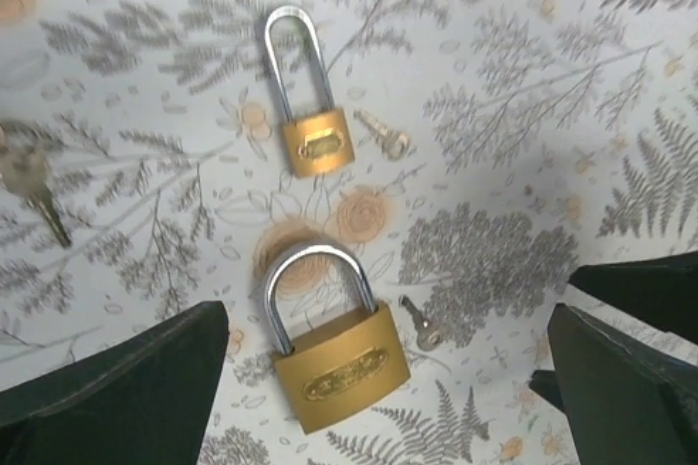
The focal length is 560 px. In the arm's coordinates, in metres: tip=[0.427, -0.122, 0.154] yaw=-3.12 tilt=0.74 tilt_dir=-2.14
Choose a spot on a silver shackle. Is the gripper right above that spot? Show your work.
Silver shackle: pixel (292, 254)
Spot straight below the gripper: (262, 214)
Offset right in the image ≈ 0.011 m
Offset up in the image ≈ -0.018 m
Image right, in the arm's axes = (cos(yaw), sin(yaw)) = (cos(-3.12), sin(-3.12)) = (-1.000, -0.022)
Image up, in the arm's axes = (-sin(yaw), cos(yaw)) = (0.022, -1.000)
Move = offset right × image right + offset up × image up = 0.011 × (-1.000, -0.022) + (-0.018) × (0.022, -1.000) = (-0.011, 0.018) m
Target = tip + move = (0.427, -0.122) + (-0.011, 0.018) = (0.416, -0.104) m
Distance to move = √((-0.011)² + 0.018²) = 0.021 m
Lined up (within 0.02 m)? 0.021 ≥ 0.02, so no
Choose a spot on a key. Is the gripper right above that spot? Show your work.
Key: pixel (24, 172)
Spot straight below the gripper: (262, 214)
Offset right in the image ≈ -0.093 m
Offset up in the image ≈ 0.027 m
Image right, in the arm's axes = (cos(yaw), sin(yaw)) = (cos(-3.12), sin(-3.12)) = (-1.000, -0.022)
Image up, in the arm's axes = (-sin(yaw), cos(yaw)) = (0.022, -1.000)
Move = offset right × image right + offset up × image up = -0.093 × (-1.000, -0.022) + 0.027 × (0.022, -1.000) = (0.094, -0.025) m
Target = tip + move = (0.427, -0.122) + (0.094, -0.025) = (0.521, -0.147) m
Distance to move = √(0.094² + (-0.025)²) = 0.097 m
Lined up (within 0.02 m)? 0.097 ≥ 0.02, so no
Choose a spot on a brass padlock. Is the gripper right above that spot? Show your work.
Brass padlock: pixel (336, 370)
Spot straight below the gripper: (262, 214)
Offset right in the image ≈ 0.029 m
Offset up in the image ≈ -0.083 m
Image right, in the arm's axes = (cos(yaw), sin(yaw)) = (cos(-3.12), sin(-3.12)) = (-1.000, -0.022)
Image up, in the arm's axes = (-sin(yaw), cos(yaw)) = (0.022, -1.000)
Move = offset right × image right + offset up × image up = 0.029 × (-1.000, -0.022) + (-0.083) × (0.022, -1.000) = (-0.031, 0.082) m
Target = tip + move = (0.427, -0.122) + (-0.031, 0.082) = (0.396, -0.040) m
Distance to move = √((-0.031)² + 0.082²) = 0.088 m
Lined up (within 0.02 m)? 0.088 ≥ 0.02, so no
